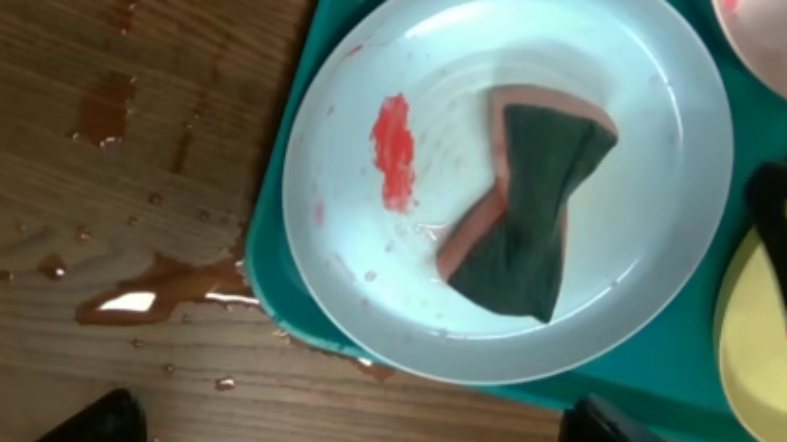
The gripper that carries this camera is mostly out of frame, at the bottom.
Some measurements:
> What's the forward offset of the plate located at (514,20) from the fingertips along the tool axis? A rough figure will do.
Roughly 186 millimetres.
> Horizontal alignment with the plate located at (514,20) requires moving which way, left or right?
Right.
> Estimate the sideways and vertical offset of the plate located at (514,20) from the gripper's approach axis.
64 millimetres to the right, 28 millimetres up.
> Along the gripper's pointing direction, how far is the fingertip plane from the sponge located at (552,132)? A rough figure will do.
Roughly 159 millimetres.
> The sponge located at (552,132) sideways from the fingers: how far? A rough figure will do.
77 millimetres to the right.
